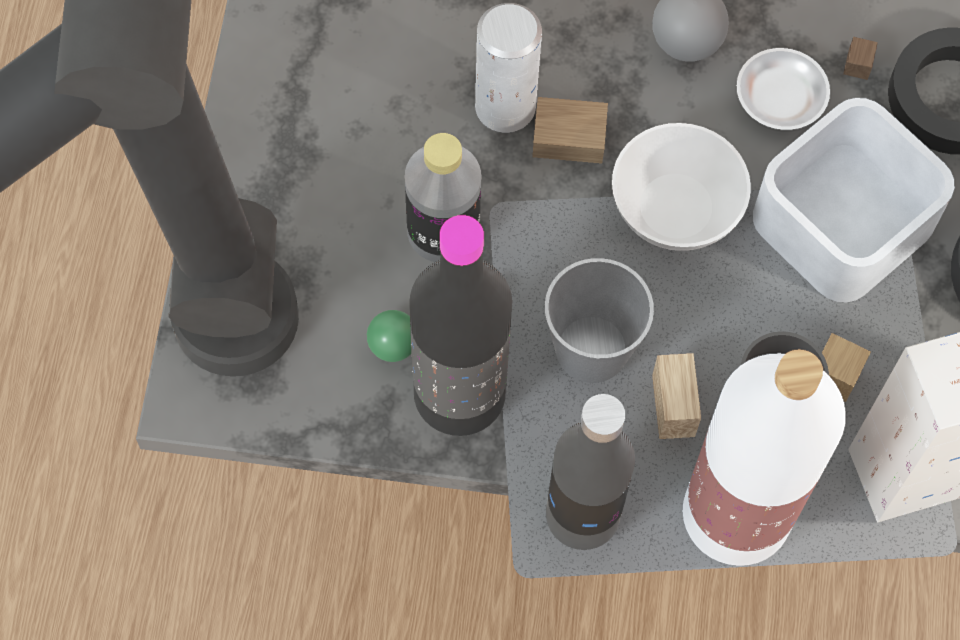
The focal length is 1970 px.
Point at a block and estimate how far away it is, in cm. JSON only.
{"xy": [860, 58], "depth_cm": 172.9}
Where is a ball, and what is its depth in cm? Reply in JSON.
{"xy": [690, 27], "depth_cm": 169.5}
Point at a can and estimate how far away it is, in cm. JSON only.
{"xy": [507, 67], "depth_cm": 161.2}
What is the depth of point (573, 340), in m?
1.639
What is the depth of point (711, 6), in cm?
169.9
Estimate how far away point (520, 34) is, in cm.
160.3
